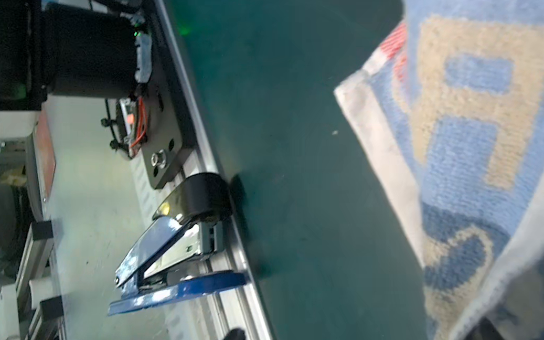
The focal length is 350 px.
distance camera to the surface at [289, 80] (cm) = 18
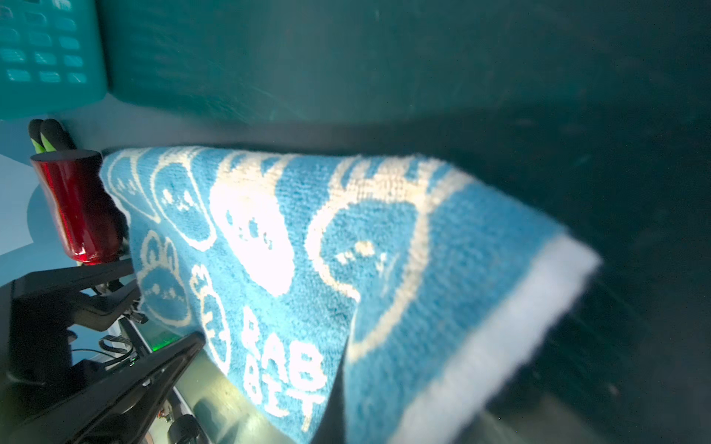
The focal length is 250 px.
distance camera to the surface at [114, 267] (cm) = 20
